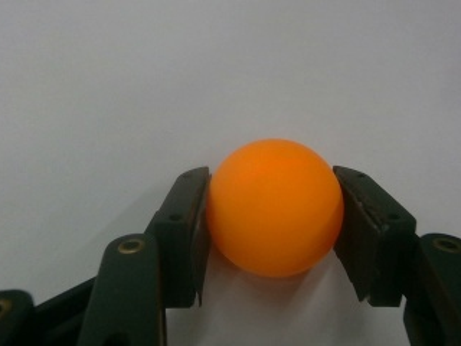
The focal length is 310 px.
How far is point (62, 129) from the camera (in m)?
0.125
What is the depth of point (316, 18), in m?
0.188
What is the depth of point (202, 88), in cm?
14.6
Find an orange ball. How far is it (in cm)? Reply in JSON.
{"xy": [275, 205], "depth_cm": 6.5}
